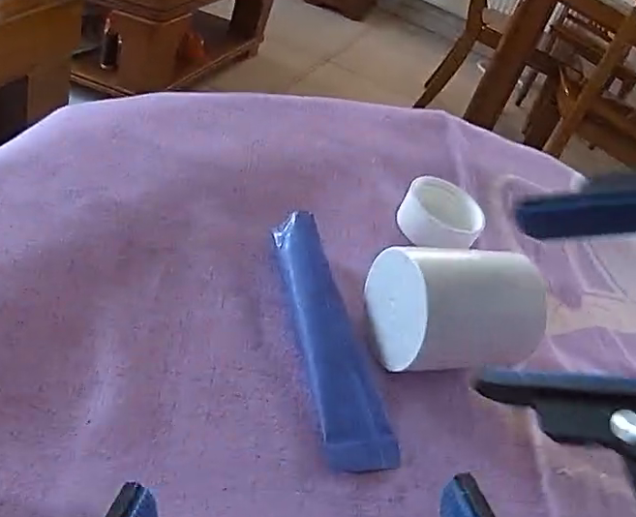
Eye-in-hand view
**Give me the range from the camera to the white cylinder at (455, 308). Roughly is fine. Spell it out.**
one hundred seventy-eight millimetres

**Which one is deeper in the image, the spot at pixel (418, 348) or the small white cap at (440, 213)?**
the small white cap at (440, 213)

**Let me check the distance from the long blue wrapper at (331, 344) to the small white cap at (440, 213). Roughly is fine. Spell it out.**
ninety-eight millimetres

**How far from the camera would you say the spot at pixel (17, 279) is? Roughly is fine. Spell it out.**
one hundred seventy millimetres

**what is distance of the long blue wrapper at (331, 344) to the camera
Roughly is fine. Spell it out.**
one hundred eighty-two millimetres

